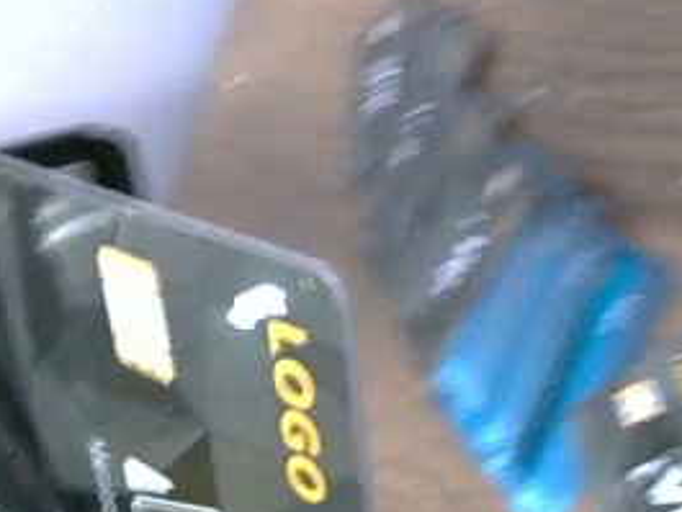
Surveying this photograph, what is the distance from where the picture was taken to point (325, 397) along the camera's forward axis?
77 mm

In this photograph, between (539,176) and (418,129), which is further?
(418,129)

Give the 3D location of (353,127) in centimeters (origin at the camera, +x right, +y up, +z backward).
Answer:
(0.7, 6.2, -48.6)

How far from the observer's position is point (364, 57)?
48.9cm

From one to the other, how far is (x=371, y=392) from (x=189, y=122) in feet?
1.261

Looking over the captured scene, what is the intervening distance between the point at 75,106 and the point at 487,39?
388mm

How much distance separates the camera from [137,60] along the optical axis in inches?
28.36

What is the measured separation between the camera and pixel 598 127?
0.332 meters

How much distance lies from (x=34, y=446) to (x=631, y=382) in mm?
208

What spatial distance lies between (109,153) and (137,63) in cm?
54.4

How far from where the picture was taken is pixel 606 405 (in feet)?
0.963

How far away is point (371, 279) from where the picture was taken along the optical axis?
0.435 meters

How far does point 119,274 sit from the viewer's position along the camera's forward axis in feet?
0.312

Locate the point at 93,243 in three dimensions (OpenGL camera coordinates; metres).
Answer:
(-0.023, 0.001, -0.098)

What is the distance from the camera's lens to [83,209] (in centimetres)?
9.7

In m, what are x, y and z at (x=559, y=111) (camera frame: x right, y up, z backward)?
(0.078, 0.051, -0.352)

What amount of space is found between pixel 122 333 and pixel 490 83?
0.316m

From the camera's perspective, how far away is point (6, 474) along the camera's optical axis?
11.9 centimetres

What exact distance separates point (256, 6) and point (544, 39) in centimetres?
30.8
